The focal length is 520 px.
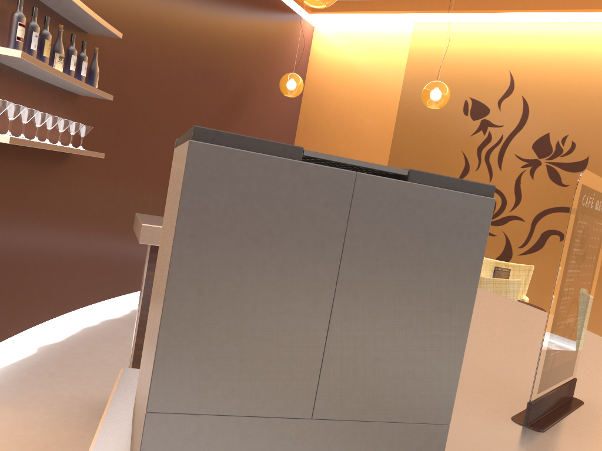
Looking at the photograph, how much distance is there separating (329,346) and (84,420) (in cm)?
277

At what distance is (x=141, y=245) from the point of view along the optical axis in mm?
5167

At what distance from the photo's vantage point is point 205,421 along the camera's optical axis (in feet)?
1.35

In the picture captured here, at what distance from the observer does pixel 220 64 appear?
233 inches

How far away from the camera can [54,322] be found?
421 cm

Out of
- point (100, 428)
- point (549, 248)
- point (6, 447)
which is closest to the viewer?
point (100, 428)

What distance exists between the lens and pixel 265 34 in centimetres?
667

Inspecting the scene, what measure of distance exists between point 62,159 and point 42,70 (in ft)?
3.26

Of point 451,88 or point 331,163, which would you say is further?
point 451,88

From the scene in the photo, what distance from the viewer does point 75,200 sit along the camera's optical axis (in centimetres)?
399

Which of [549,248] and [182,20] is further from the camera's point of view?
[549,248]

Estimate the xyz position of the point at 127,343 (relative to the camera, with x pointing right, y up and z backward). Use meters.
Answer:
(-1.34, -0.91, -4.01)

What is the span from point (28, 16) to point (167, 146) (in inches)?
90.7

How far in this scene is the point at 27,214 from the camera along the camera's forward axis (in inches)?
134

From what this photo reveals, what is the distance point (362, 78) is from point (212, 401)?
7.35 metres

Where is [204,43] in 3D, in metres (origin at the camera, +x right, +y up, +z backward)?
(-1.03, 1.94, -5.55)

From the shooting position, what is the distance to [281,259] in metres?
0.41

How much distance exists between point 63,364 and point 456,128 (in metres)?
5.32

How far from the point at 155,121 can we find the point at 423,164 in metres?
3.59

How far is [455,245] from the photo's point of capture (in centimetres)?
46

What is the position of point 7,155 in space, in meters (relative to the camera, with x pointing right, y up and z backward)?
(-1.72, 0.41, -3.06)

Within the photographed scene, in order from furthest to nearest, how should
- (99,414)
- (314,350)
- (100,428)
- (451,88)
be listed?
(451,88) → (99,414) → (100,428) → (314,350)
